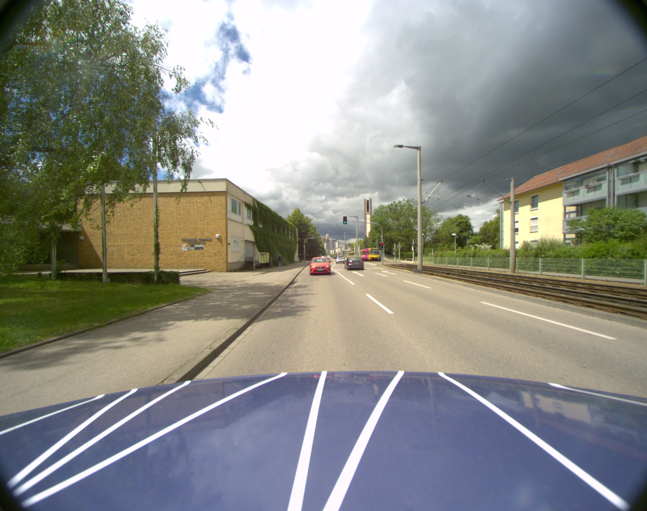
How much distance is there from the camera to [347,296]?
9.15 m

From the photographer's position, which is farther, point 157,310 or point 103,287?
point 103,287

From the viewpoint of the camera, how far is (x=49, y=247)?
6190mm

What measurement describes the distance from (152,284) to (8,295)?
3.95 metres

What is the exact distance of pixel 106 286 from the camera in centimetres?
1020

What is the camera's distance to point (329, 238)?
1920 inches

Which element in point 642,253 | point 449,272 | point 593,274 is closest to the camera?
point 642,253

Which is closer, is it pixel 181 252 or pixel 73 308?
pixel 73 308

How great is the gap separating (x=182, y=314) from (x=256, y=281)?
8.30 m

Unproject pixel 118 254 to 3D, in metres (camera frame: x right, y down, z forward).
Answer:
(-18.60, -0.35, 20.50)

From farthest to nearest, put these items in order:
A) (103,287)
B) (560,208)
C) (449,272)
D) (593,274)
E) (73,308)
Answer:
(560,208) → (449,272) → (593,274) → (103,287) → (73,308)

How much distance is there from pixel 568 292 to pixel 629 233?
10.4 metres

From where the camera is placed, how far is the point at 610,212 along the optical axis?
50.8ft

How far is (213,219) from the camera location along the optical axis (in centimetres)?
2000

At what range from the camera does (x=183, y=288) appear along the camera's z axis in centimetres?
1074

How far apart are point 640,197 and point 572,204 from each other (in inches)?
143

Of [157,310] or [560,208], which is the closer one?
[157,310]

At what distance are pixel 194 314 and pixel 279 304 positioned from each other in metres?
2.70

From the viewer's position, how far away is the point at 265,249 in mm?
29788

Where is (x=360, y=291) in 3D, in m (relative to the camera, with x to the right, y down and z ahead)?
(1.60, 1.50, 10.28)

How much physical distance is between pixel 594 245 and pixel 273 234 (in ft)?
101

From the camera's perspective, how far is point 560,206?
77.6 feet

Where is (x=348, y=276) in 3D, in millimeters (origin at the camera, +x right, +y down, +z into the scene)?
(1828, 1409, 17662)
